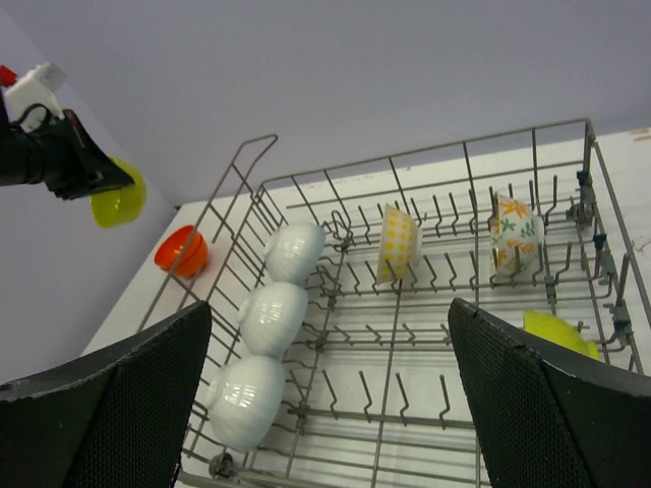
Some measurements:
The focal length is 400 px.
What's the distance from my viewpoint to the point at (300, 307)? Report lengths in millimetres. 559 millimetres
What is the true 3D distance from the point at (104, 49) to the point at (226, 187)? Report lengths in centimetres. 37.8 centimetres
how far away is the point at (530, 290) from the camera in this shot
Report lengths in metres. 0.521 metres
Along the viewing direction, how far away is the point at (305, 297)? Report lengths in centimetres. 58.0 centimetres
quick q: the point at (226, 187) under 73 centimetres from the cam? no
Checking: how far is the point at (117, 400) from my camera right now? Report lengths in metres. 0.083 metres
